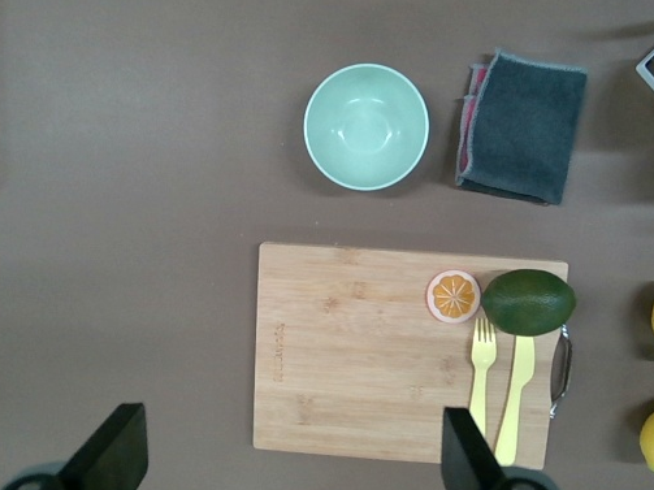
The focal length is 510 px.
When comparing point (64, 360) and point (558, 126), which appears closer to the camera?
point (558, 126)

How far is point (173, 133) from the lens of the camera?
546 millimetres

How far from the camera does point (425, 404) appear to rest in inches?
21.90

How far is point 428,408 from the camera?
557 mm

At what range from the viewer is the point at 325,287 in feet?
1.79

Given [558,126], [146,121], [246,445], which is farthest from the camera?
[246,445]

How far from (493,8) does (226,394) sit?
51.0 cm

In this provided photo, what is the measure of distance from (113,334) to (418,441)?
1.205ft

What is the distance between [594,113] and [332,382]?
400 millimetres

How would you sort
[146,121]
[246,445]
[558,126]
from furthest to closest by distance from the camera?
[246,445]
[146,121]
[558,126]

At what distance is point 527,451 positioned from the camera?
557 millimetres

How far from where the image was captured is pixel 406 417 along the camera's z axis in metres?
0.56

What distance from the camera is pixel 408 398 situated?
0.56 m

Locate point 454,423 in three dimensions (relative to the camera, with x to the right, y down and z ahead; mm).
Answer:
(34, 48, 136)

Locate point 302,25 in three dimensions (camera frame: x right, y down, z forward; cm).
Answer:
(-2.6, -23.0, 52.1)

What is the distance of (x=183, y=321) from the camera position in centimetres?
57.5

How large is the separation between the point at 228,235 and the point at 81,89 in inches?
8.91

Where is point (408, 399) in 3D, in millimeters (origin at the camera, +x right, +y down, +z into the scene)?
(90, 171, 556)

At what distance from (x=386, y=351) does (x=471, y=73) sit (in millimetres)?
308

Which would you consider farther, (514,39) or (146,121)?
(146,121)

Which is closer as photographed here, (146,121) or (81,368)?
(146,121)

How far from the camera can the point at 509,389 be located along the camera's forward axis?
1.789 ft

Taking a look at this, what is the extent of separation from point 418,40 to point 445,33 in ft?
0.10
